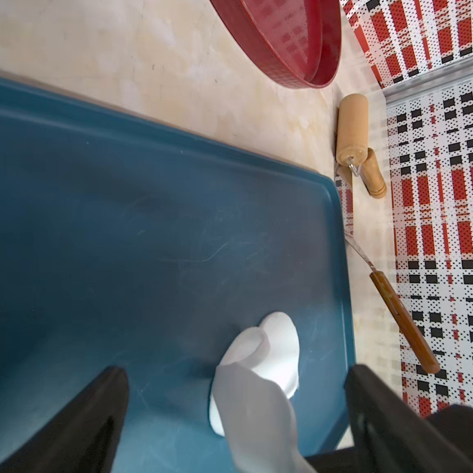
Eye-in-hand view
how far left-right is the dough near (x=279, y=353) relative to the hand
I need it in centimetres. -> Best guess: 3.7 cm right.
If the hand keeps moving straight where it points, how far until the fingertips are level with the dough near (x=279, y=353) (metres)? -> It's 0.093 m.
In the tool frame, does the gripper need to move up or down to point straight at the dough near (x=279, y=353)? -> It's down.
